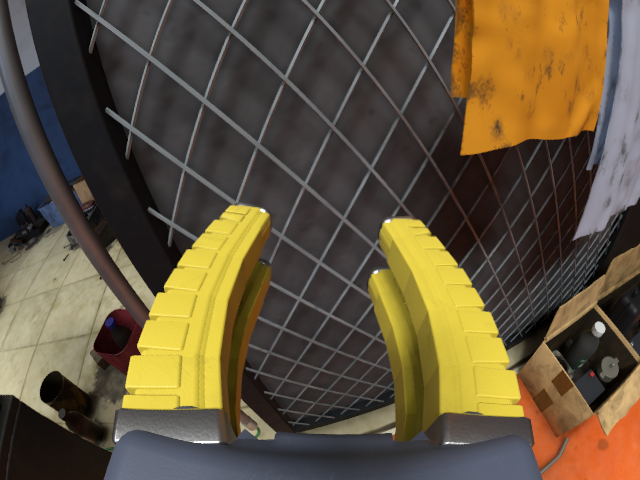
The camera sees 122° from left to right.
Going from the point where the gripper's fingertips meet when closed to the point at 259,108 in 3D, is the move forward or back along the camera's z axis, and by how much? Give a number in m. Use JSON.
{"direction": "forward", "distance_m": 0.078}

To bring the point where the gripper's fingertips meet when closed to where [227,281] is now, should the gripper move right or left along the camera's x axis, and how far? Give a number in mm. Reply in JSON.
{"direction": "left", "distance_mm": 31}

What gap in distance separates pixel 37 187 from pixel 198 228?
9.996ft

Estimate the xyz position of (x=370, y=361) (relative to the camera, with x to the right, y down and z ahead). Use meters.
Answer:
(0.094, 0.226, 0.521)

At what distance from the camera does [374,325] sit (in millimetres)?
448

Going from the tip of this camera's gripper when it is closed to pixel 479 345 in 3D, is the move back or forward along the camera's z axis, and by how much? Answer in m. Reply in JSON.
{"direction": "back", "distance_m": 0.074}

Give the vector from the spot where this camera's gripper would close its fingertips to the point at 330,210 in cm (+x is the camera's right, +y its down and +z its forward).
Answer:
(0.9, -3.7, 15.5)

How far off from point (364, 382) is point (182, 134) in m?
0.513

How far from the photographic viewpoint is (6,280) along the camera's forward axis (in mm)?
1352

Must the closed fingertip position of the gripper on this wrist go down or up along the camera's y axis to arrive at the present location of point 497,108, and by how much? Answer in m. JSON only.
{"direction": "up", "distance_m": 0.087}

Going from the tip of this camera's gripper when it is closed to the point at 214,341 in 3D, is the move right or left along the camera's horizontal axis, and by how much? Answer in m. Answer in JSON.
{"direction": "left", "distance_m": 0.028}

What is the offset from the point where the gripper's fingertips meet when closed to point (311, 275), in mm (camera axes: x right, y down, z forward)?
(-11, 32, 179)

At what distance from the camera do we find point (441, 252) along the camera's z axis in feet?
0.373

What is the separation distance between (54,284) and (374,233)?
1829 millimetres

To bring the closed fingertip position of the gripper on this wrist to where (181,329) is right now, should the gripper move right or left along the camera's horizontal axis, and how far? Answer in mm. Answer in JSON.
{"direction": "left", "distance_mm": 37}

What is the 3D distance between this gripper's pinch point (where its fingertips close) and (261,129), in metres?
0.143

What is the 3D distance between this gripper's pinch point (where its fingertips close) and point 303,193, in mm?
127

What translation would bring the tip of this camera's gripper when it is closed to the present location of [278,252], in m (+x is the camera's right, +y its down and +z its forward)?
(-0.046, 0.006, 0.170)

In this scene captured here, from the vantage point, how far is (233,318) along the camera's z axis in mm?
91

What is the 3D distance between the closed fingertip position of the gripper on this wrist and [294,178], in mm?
119
